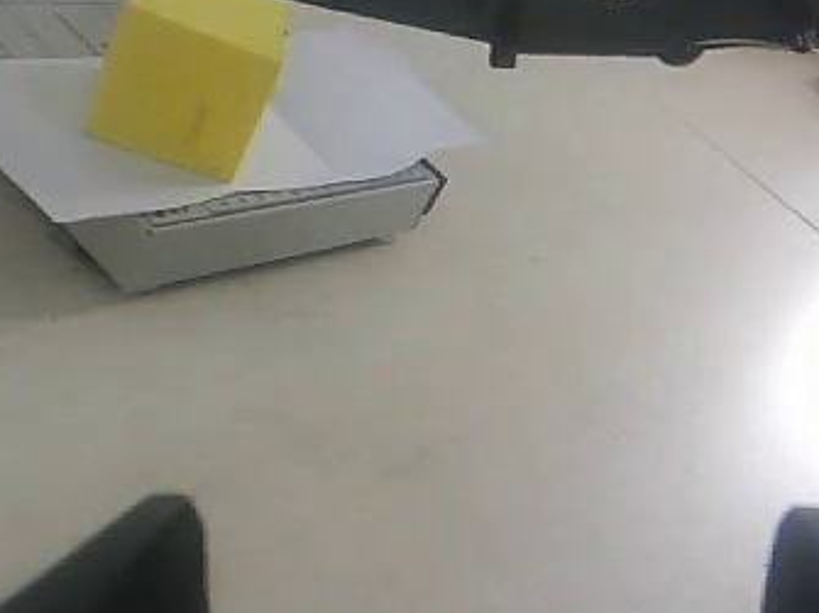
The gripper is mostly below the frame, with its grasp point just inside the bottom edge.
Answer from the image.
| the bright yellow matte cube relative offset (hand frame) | left 0.107 m, up 0.005 m and forward 0.355 m |
